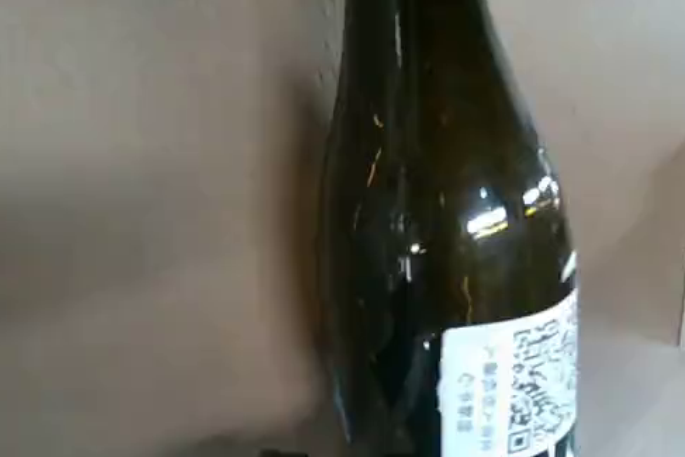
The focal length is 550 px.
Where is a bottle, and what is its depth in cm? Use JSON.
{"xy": [460, 279], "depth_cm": 14.3}
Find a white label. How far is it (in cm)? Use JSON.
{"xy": [508, 370], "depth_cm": 15.3}
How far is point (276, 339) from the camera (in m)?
0.198
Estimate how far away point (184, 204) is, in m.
0.164
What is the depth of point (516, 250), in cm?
14.5
